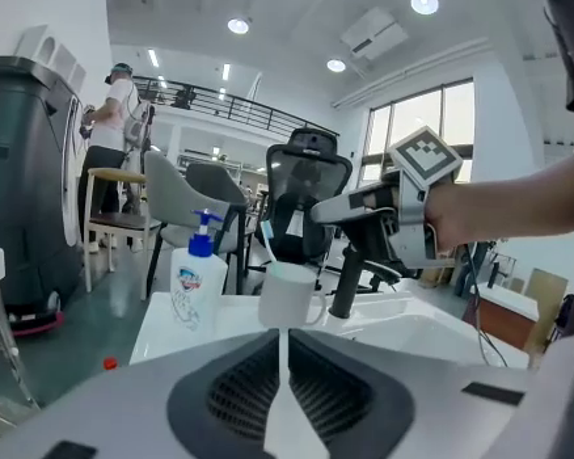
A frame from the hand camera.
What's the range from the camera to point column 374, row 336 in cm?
37.1 cm
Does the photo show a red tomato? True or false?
false
